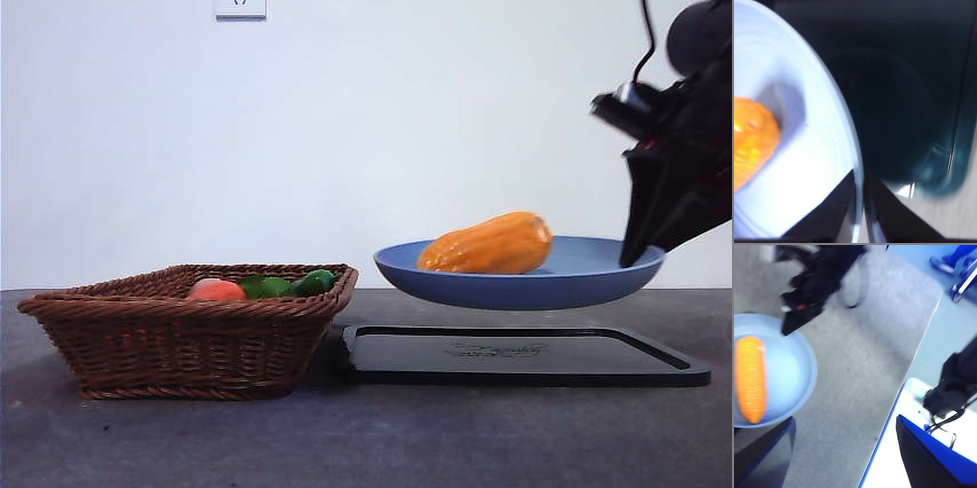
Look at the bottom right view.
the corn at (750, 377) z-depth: 16 inches
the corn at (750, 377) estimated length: 7 inches
